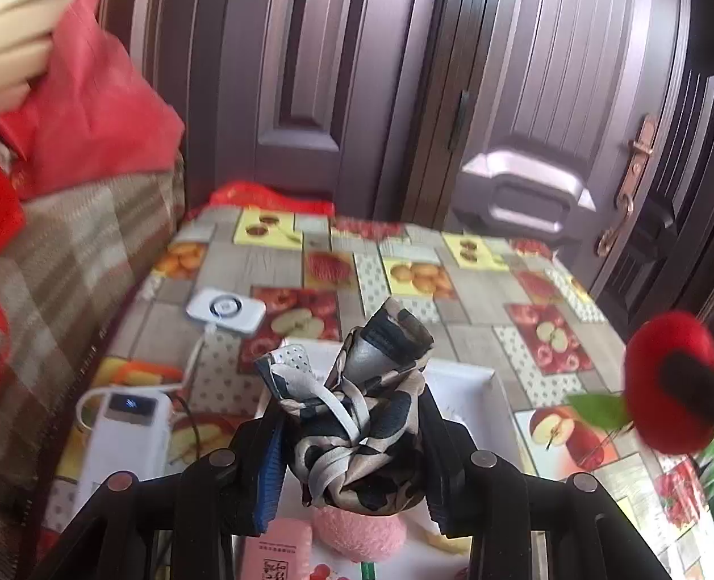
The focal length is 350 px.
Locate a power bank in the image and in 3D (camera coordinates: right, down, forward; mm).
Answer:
(127, 445), at (-193, 128, 226)

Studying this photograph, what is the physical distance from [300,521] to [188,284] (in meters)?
0.360

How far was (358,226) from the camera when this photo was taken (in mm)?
685

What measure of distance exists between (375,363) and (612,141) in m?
1.168

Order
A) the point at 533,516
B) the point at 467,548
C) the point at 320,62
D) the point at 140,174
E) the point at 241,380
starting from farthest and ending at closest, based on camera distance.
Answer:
the point at 320,62 > the point at 140,174 > the point at 241,380 > the point at 467,548 > the point at 533,516

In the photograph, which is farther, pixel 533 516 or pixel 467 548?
pixel 467 548

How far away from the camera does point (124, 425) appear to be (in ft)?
0.784

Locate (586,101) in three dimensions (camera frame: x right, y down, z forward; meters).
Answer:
(0.668, -0.560, 0.748)

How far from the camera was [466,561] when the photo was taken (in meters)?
0.228

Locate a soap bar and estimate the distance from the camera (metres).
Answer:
[276, 564], 0.189 metres

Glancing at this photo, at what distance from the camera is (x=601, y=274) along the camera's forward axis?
1.097 meters

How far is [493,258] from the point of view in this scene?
0.699 metres

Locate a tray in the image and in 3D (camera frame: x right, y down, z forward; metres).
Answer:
(474, 388), at (0.140, 0.115, 0.389)

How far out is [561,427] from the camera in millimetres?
374

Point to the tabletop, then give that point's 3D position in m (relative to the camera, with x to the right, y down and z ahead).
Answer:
(468,303), at (0.184, 0.020, 0.559)

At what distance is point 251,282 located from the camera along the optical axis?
495mm

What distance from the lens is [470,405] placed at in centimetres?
38.2

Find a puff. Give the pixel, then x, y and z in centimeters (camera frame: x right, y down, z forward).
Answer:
[360, 533], at (0.3, 17.9, 21.4)

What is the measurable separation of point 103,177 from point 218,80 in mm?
473

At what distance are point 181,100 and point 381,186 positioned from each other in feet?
1.771

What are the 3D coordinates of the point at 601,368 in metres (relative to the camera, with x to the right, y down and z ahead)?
(0.407, 0.124, 0.468)

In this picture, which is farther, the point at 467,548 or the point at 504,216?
the point at 504,216
